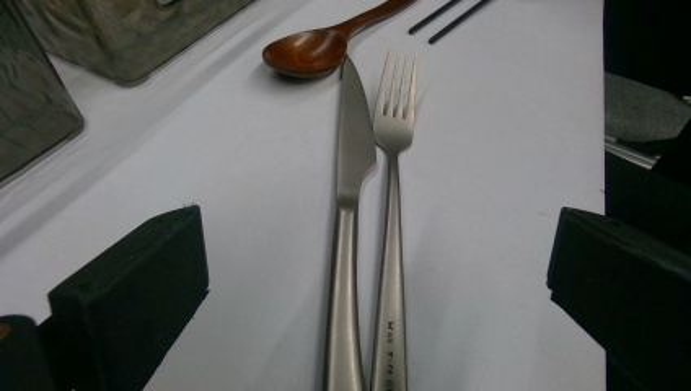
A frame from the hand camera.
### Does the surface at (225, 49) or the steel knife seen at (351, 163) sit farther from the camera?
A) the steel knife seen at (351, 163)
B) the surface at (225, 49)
B

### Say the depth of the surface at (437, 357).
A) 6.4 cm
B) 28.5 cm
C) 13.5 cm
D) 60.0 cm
C

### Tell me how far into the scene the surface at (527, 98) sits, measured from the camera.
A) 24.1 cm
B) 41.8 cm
A

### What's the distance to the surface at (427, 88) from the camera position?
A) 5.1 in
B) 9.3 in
B

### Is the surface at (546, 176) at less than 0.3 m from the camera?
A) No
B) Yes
B

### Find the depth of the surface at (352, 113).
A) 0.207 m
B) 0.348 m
A

